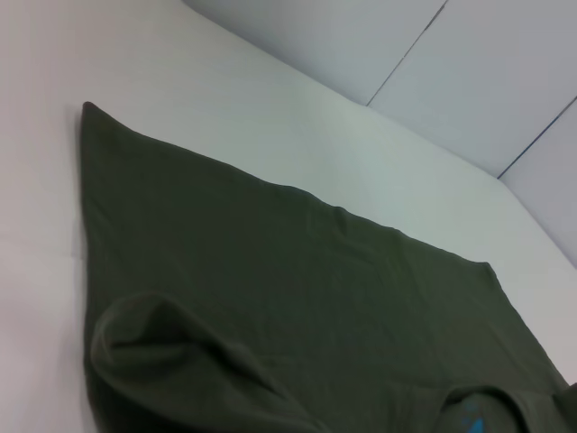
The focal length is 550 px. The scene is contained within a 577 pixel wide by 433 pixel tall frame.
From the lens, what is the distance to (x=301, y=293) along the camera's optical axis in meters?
0.41

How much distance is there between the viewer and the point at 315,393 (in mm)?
340

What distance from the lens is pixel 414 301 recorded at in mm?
509

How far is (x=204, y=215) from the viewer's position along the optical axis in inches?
16.20

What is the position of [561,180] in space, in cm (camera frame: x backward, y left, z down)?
(-103.2, -51.8, -7.3)

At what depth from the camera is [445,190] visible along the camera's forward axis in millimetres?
846

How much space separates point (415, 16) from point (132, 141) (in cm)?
59.2

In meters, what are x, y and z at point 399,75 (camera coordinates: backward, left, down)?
(-0.919, -0.195, -0.241)

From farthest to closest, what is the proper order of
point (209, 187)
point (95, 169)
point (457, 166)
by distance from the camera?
point (457, 166) → point (209, 187) → point (95, 169)

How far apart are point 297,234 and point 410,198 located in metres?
0.30

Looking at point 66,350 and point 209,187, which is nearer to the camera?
point 66,350

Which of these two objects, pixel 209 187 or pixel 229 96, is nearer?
pixel 209 187

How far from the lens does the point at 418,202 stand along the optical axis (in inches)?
28.74

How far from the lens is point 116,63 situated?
0.52 m

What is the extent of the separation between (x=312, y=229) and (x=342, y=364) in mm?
151

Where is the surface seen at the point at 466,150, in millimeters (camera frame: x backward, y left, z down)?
(-1063, -354, -135)

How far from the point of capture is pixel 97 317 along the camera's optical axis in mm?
285

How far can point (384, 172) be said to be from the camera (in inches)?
29.07

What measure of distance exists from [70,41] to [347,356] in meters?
0.37

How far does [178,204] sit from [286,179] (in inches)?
6.54

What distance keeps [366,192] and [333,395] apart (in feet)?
1.11

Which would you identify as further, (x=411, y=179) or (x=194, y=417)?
(x=411, y=179)

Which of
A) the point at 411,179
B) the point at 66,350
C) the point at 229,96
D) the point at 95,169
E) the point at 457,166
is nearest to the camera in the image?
the point at 66,350
